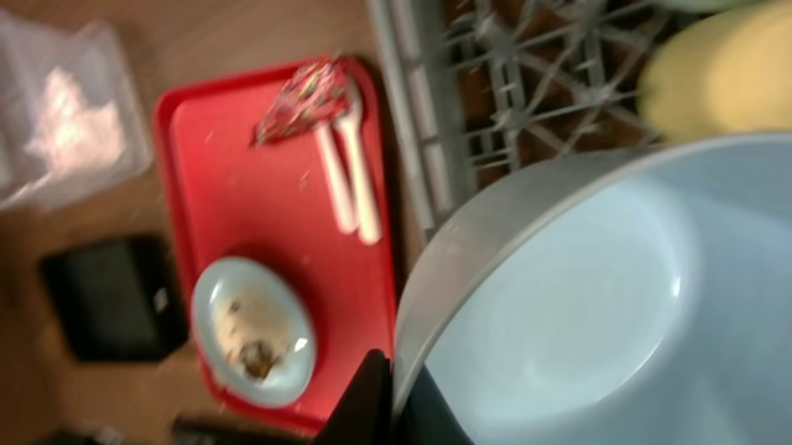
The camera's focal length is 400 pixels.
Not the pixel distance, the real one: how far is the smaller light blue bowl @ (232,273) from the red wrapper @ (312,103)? ~22.8 cm
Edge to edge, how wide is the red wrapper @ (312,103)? ~5.1 cm
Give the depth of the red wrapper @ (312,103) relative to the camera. ~36.8 cm
